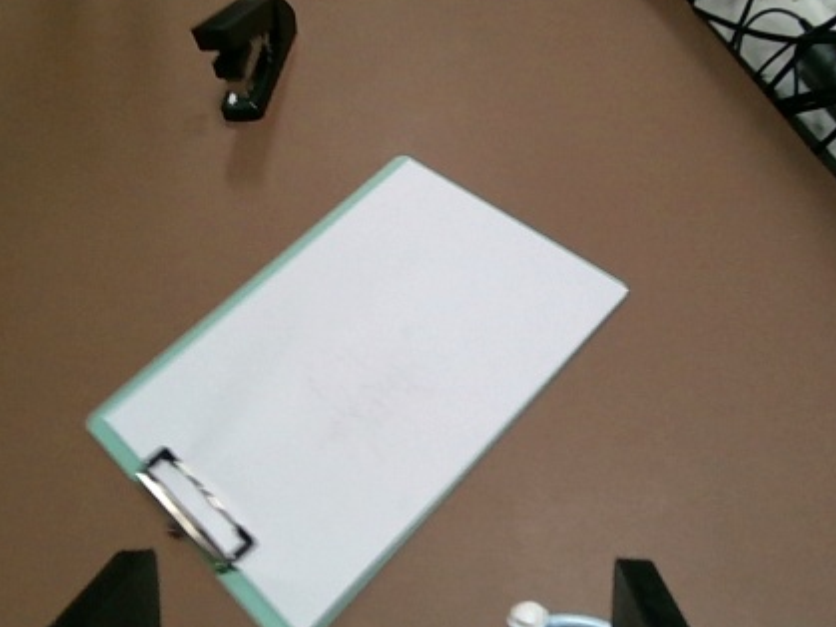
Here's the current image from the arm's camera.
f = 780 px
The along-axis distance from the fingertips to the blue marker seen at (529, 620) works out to 12.6 cm.
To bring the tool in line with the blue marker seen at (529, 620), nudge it right.
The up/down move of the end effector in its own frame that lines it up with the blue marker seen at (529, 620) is 8.2 cm down.
